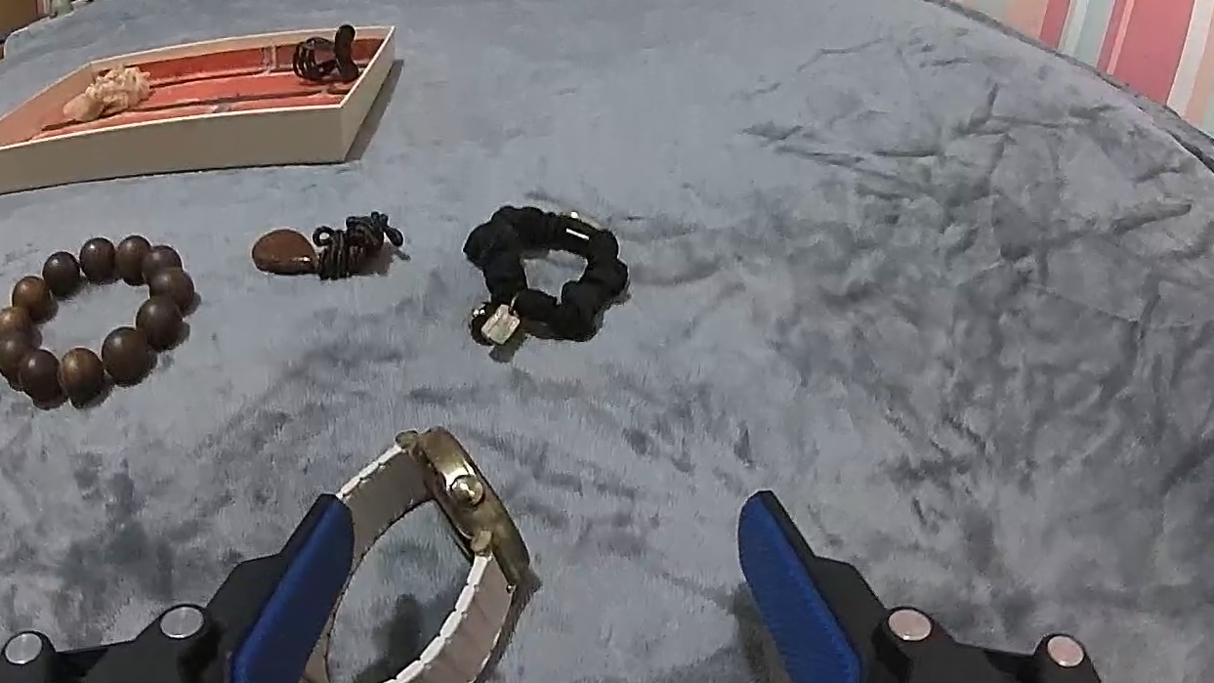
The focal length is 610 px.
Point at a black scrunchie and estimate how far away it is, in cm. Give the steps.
Pixel: (521, 229)
Edges: (468, 237), (616, 297)
Apparent span = sqrt((616 - 468)^2 + (297 - 237)^2) = 160 px
Physical span ≈ 6.3 cm
Depth = focal length * physical span / apparent span = 610 * 6.3 / 160 = 24.0 cm
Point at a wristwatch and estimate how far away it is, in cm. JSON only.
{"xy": [423, 467], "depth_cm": 14.4}
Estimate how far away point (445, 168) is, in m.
0.31
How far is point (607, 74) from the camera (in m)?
0.44
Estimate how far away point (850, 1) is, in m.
0.44
